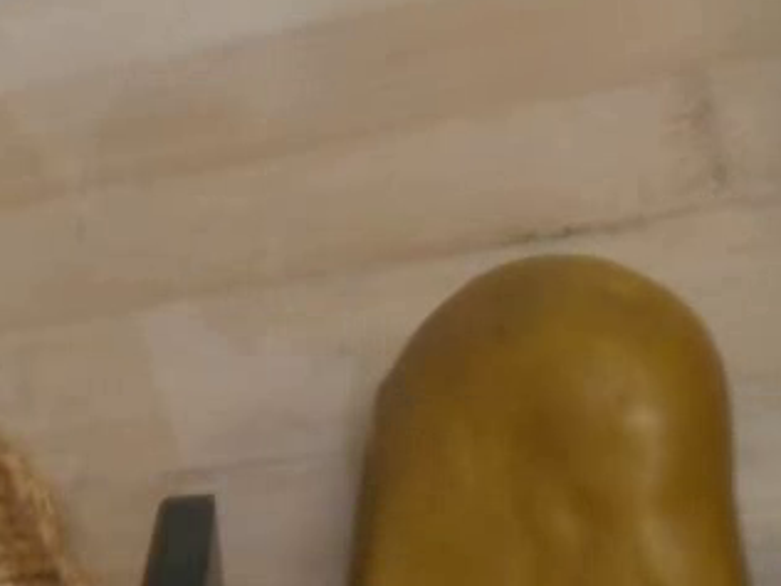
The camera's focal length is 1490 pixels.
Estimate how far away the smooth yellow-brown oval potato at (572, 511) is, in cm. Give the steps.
True size: about 5.4 cm
Opposite edges: (355, 532), (732, 496)
Apparent size = sqrt((732 - 355)^2 + (532 - 496)^2) = 379 px
Depth = focal length * true size / apparent size = 1490 * 5.4 / 379 = 21.2 cm
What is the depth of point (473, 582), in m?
0.21
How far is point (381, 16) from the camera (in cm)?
28.5
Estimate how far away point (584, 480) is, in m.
0.21
